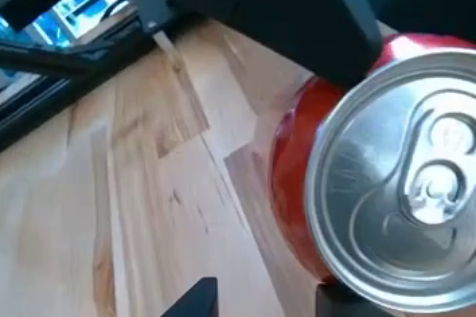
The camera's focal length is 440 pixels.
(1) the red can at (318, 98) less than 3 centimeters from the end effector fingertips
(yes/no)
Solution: no
